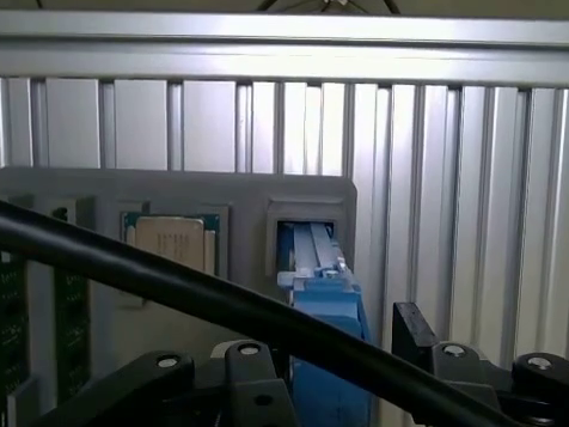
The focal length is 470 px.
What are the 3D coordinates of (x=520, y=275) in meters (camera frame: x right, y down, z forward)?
(0.140, 0.037, 0.273)

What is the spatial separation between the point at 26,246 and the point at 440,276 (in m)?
0.246

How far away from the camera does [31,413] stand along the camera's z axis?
0.915ft

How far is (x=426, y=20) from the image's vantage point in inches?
10.08

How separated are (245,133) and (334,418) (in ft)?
0.609

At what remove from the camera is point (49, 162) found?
27.5 centimetres

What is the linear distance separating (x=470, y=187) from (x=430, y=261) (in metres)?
0.049

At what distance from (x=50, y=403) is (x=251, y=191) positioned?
0.173 metres

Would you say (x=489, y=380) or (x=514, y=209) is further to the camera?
(x=514, y=209)

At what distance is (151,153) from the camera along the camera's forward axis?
0.272 meters

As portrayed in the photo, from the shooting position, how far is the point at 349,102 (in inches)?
10.43

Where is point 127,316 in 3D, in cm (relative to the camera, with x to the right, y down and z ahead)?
(-9.1, 5.9, 27.9)

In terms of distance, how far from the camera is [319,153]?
0.269 m

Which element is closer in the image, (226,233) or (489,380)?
(489,380)

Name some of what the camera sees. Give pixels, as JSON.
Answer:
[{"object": "black cable", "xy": [104, 261]}, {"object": "disk", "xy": [329, 319]}]

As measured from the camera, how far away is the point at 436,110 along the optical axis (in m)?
0.263

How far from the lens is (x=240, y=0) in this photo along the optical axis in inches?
42.03
